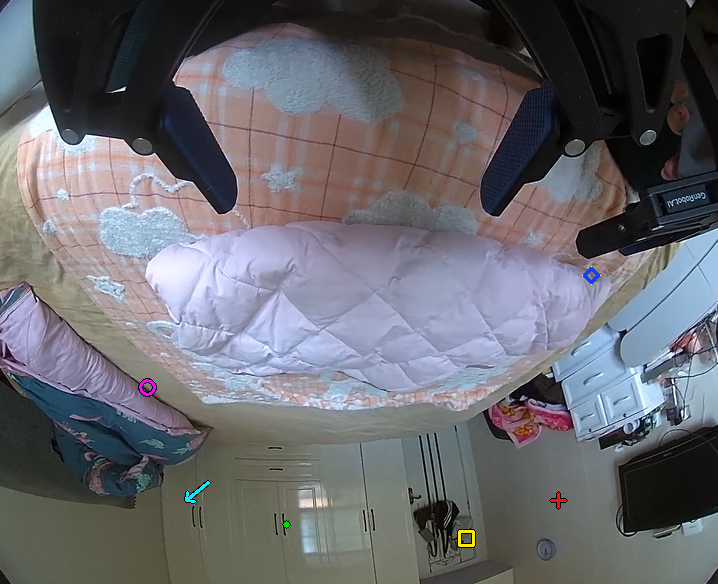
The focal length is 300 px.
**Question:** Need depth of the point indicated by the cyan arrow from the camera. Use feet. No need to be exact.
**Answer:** Maybe 6 feet.

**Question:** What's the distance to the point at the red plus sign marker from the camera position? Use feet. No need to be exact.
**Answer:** 5 feet, roughly.

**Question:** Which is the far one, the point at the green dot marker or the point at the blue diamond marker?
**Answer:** I think the point at the green dot marker.

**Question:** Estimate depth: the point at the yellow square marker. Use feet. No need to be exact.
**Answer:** The point at the yellow square marker sits about 8 feet away.

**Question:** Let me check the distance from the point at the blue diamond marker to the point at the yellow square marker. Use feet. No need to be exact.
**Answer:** That's roughly 12 feet.

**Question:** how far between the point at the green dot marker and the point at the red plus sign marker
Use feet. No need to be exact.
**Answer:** About 8 feet.

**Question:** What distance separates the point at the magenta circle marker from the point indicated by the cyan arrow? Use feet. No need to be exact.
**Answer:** The distance is about 7 feet.

